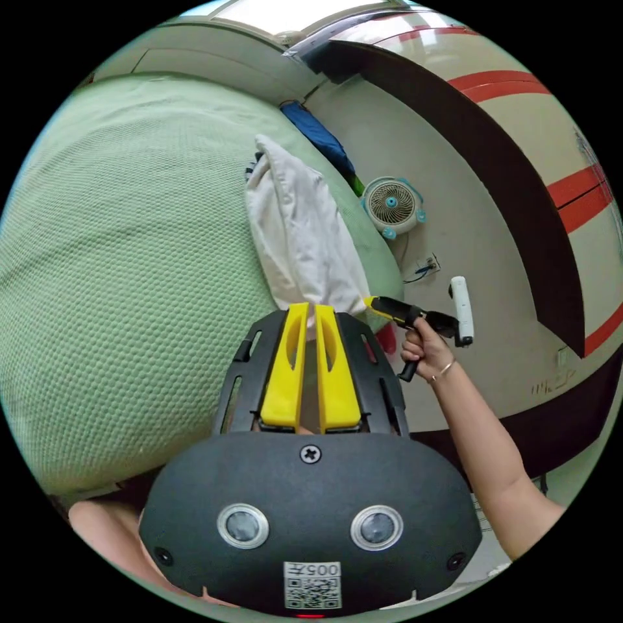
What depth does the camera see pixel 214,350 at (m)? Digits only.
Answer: 0.179
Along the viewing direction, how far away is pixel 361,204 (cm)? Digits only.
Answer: 84.6
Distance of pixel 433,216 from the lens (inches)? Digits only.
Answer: 31.9
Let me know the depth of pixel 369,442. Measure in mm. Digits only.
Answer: 50
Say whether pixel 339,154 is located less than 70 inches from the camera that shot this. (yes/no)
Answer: Yes.
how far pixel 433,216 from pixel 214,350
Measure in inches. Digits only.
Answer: 46.4
